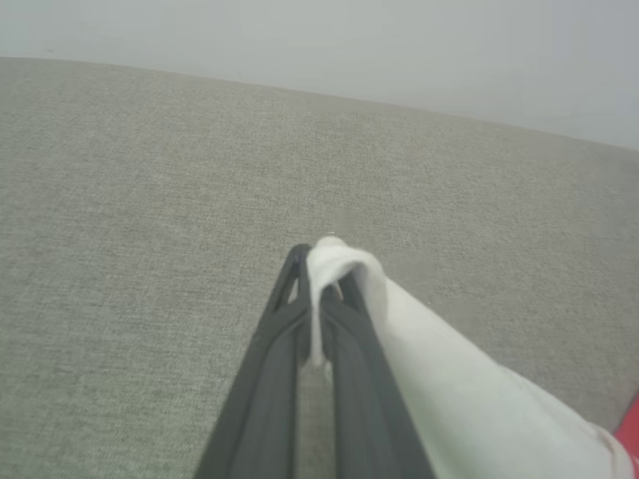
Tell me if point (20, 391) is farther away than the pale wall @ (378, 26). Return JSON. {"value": false}
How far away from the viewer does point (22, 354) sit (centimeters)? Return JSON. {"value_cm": 14.5}
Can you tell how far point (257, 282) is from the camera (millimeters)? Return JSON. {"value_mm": 182}
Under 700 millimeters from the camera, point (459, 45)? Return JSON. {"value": true}
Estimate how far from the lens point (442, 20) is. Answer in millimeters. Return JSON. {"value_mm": 473}
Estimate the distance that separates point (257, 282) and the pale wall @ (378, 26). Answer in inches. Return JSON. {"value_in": 17.7}
